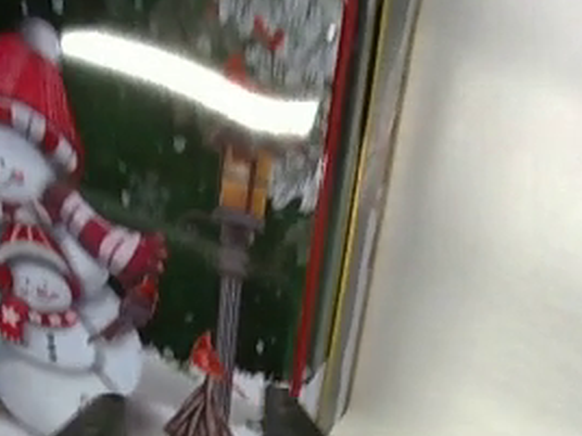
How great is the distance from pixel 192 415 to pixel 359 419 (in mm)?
77

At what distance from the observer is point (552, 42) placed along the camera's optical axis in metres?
0.224

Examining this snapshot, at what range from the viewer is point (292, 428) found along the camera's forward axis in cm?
11.9

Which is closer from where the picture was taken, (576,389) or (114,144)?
(114,144)

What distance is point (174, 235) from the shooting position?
214mm

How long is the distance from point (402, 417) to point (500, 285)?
0.061 metres

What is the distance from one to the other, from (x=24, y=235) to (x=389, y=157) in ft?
0.334

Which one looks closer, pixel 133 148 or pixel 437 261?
pixel 133 148

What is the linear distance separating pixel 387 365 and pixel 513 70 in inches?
4.04

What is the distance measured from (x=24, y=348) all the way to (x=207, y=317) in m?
0.064

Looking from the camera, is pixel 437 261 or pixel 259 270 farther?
pixel 437 261

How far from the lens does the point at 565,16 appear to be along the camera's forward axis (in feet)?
0.725

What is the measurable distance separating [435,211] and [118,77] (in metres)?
0.103

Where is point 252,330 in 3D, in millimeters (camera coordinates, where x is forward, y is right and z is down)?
(219, -10, 29)

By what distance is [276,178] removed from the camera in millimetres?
199

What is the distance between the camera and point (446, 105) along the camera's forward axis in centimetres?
24.0

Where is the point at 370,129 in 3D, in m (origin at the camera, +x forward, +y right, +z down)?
(0.207, 0.018, -0.021)

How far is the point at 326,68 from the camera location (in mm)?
185

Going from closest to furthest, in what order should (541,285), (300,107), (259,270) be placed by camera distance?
(300,107)
(259,270)
(541,285)

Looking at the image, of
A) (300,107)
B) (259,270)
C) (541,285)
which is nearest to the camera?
(300,107)

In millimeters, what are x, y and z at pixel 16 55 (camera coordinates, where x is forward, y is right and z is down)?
(207, -67, -39)

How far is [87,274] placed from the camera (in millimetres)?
228

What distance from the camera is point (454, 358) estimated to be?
270mm
